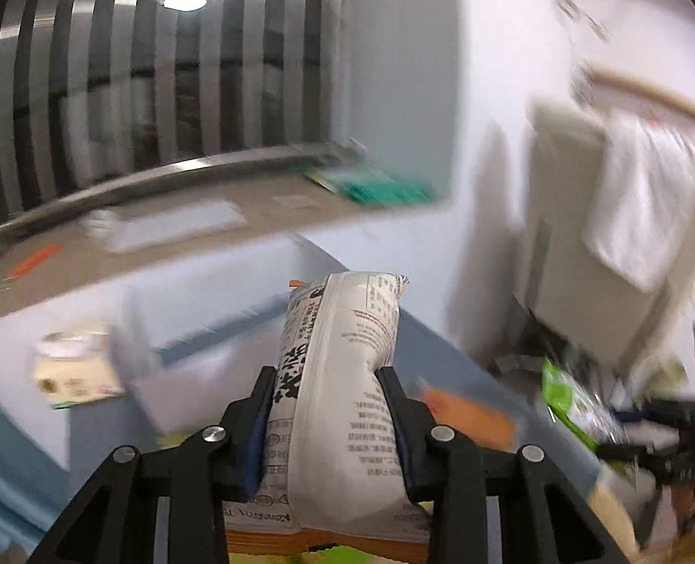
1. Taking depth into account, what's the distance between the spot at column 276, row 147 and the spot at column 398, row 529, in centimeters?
97.0
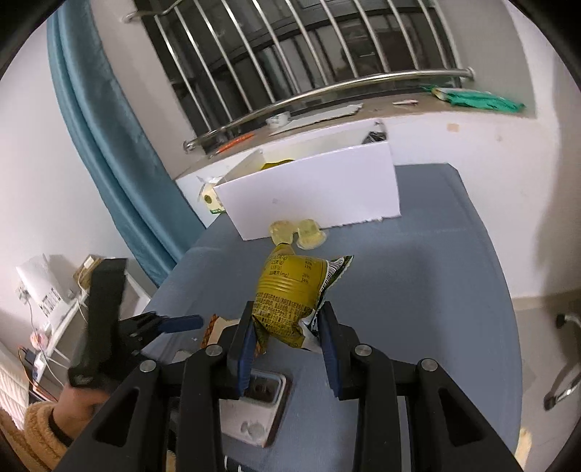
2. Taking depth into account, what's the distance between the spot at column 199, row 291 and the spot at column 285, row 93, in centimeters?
89.9
